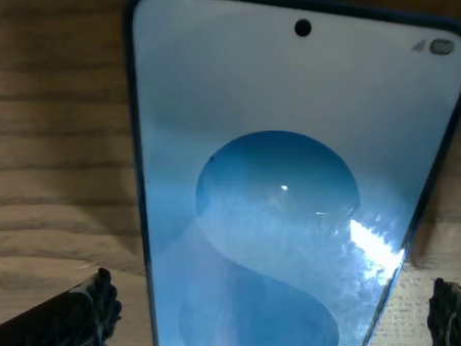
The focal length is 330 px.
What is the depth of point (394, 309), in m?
0.086
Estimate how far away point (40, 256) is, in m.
0.113
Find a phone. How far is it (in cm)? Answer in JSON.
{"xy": [298, 96], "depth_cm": 7.5}
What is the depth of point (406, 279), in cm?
10.9
